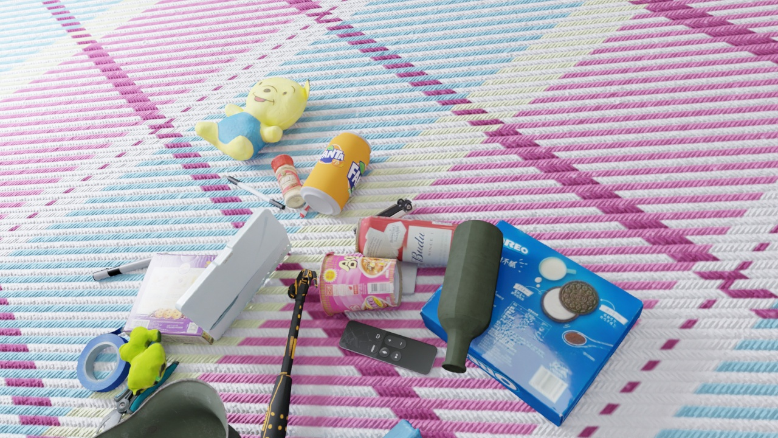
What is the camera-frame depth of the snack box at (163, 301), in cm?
92.7
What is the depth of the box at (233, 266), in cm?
86.7
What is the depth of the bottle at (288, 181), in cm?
101.9
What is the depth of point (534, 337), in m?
0.758
